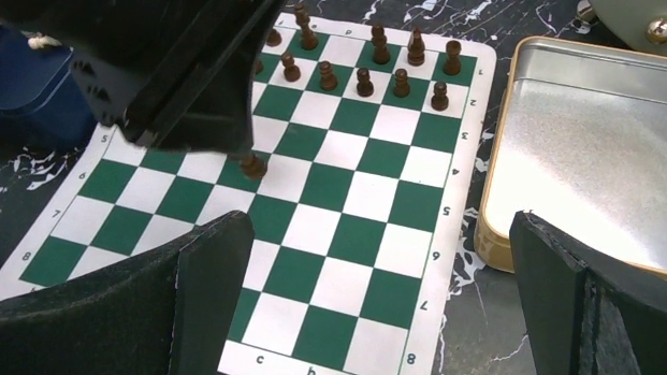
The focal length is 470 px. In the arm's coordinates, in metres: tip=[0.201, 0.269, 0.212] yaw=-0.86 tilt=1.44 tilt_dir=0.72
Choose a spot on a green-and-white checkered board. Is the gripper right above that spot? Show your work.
Green-and-white checkered board: pixel (356, 202)
Where the gripper would land: (408, 348)
Gap right in the picture ≈ -0.040 m
Gap up in the picture ≈ 0.111 m
Picture right, in the arm's axes = (cos(yaw), sin(yaw)) = (cos(-0.86), sin(-0.86)) = (0.652, -0.758)
Picture up, in the arm's axes = (-sin(yaw), cos(yaw)) = (0.758, 0.652)
Move = gap right × picture right + gap up × picture up = -0.040 × (0.652, -0.758) + 0.111 × (0.758, 0.652) = (0.058, 0.103) m
New position = tip + move = (0.201, 0.269) + (0.058, 0.103) = (0.259, 0.372) m
Distance to move = √(0.058² + 0.103²) = 0.118 m
Lined up (within 0.02 m)? 0.118 ≥ 0.02, so no
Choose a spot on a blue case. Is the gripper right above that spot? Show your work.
Blue case: pixel (14, 116)
Where the gripper would land: (408, 348)
Gap right in the picture ≈ -0.308 m
Gap up in the picture ≈ 0.169 m
Picture right, in the arm's axes = (cos(yaw), sin(yaw)) = (cos(-0.86), sin(-0.86)) = (0.652, -0.758)
Picture up, in the arm's axes = (-sin(yaw), cos(yaw)) = (0.758, 0.652)
Move = gap right × picture right + gap up × picture up = -0.308 × (0.652, -0.758) + 0.169 × (0.758, 0.652) = (-0.073, 0.344) m
New position = tip + move = (0.201, 0.269) + (-0.073, 0.344) = (0.128, 0.613) m
Distance to move = √((-0.073)² + 0.344²) = 0.352 m
Lined up (within 0.02 m)? 0.352 ≥ 0.02, so no
